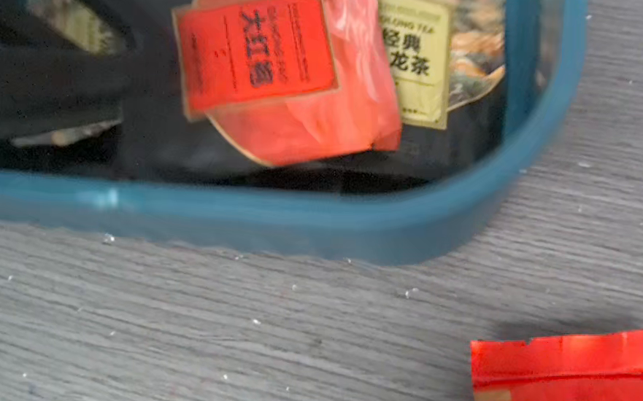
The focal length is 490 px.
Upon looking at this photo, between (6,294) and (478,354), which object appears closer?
(478,354)

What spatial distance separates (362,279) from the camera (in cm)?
16.6

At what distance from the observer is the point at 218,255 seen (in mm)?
185

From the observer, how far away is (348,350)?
0.516 feet

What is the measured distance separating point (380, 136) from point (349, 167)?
0.015 metres

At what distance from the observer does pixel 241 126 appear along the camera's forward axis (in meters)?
0.148

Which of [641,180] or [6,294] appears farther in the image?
[6,294]

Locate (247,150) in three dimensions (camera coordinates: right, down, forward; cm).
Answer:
(-2.0, -1.2, 14.6)

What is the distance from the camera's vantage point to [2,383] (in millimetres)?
185

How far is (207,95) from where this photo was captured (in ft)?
0.497

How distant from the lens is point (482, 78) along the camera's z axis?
6.58 inches

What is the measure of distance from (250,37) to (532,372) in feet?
0.402

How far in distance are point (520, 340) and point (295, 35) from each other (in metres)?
0.106

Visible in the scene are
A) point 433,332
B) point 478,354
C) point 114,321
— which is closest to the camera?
point 478,354

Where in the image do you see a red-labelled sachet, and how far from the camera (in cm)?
(286, 51), 15.3 cm

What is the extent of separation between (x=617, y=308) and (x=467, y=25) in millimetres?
105

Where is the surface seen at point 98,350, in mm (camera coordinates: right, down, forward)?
(-75, 50, 181)

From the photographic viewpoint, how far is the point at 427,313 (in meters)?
0.155
